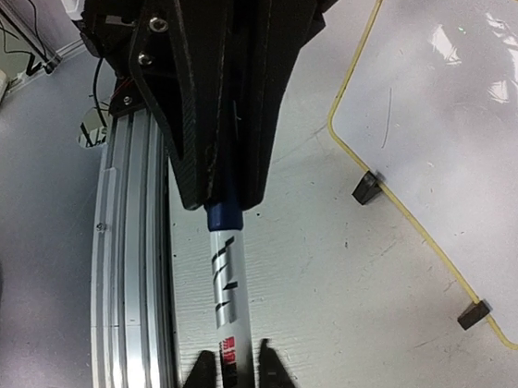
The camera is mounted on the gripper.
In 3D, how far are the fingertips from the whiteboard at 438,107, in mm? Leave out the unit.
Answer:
239
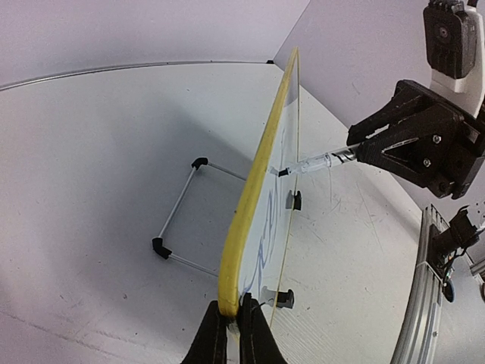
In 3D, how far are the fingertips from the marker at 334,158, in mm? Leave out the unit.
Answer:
116
